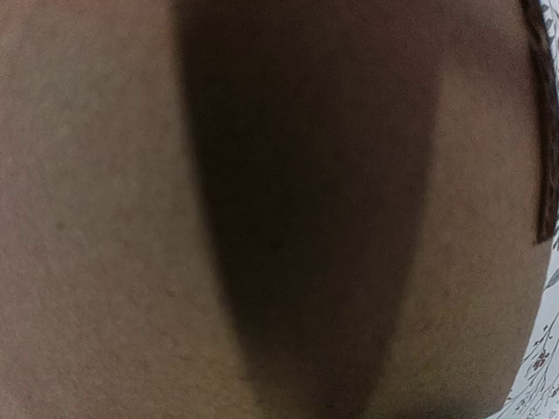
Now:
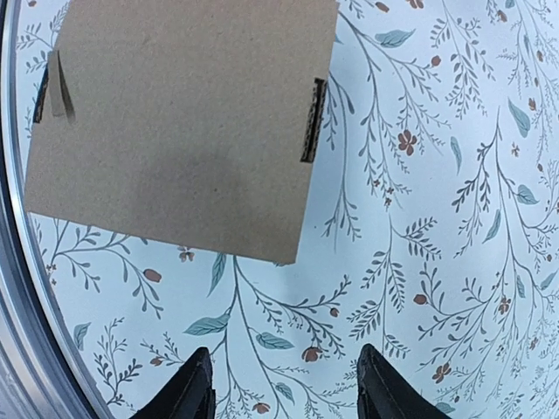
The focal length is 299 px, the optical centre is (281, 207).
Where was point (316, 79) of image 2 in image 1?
moved
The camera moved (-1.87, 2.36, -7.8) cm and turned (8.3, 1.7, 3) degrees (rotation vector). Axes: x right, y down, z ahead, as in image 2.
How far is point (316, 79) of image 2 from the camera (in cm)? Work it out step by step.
Match in image 1: it moved, so can't triangulate
Estimated depth ≈ 9.6 cm
